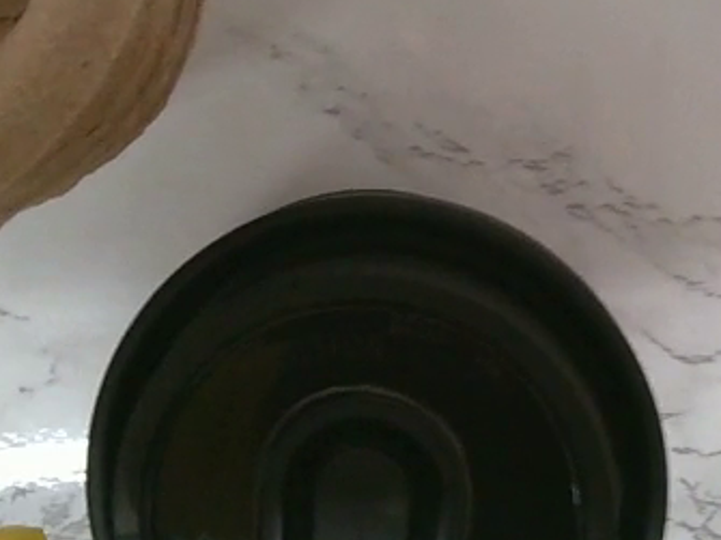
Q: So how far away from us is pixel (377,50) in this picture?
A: Approximately 6.5 in.
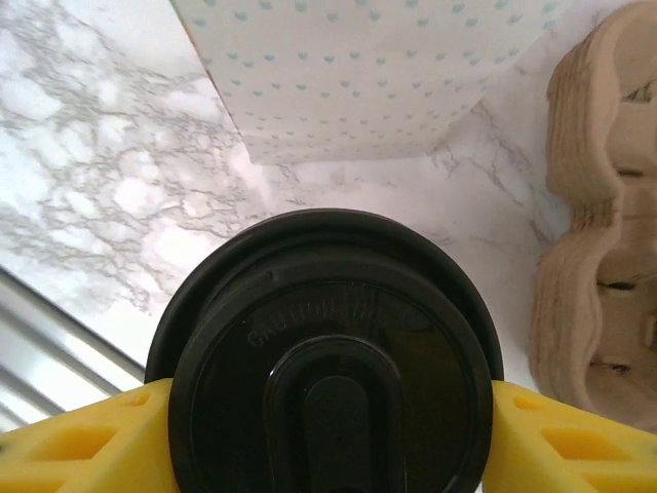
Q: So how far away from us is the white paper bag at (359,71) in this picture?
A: Approximately 5.7 in.
